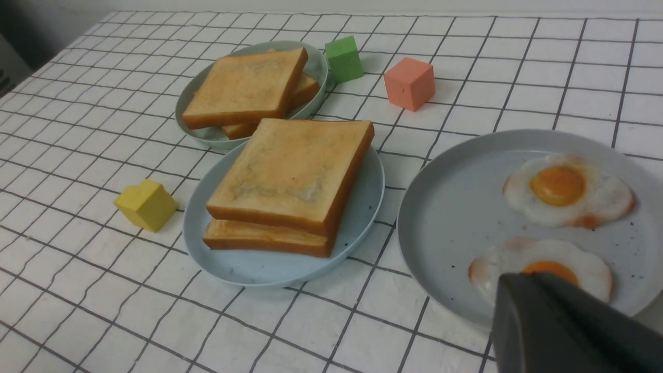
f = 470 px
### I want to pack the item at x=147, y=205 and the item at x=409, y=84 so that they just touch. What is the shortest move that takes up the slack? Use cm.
24

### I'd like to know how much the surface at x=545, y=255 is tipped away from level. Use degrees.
8

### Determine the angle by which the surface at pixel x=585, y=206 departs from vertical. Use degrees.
83

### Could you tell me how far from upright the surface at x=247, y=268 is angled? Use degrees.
89

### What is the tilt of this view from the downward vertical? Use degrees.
46

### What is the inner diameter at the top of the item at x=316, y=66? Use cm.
18

